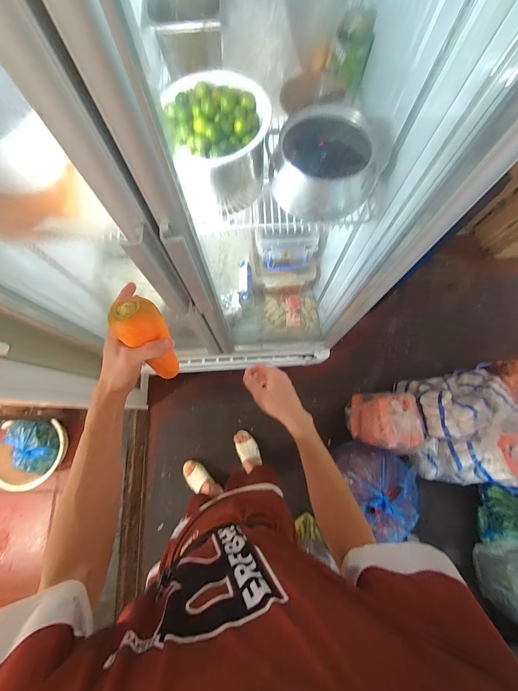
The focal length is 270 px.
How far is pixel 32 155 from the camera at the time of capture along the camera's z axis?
494 mm

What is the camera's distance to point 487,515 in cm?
129.6

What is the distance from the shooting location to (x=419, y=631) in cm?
23.4

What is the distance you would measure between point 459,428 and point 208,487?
1192mm

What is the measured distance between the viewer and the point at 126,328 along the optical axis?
0.331m

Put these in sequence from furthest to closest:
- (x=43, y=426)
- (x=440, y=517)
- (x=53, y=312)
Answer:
(x=440, y=517), (x=43, y=426), (x=53, y=312)

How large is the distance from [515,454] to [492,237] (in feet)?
4.683

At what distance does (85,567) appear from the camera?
331 mm

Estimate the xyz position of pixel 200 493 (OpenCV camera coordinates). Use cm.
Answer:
(-29.3, 73.8, 134.3)

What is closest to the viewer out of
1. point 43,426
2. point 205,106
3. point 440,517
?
point 205,106

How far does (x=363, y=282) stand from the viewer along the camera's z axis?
0.680 meters

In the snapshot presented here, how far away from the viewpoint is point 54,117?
246 mm

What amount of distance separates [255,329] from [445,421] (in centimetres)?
94.8

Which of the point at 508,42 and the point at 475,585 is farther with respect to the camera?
the point at 475,585

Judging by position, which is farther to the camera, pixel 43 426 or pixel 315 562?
pixel 43 426

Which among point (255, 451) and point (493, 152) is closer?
point (493, 152)

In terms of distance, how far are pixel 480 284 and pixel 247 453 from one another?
1697 millimetres

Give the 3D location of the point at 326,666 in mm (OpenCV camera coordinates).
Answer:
(50, 238, 199)

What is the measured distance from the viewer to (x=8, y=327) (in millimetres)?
700

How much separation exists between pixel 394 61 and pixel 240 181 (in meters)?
0.545

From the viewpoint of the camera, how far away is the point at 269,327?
1117mm

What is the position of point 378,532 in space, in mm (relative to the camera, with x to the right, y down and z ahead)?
(494, 775, 1114)

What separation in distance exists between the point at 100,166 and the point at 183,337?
0.918 metres
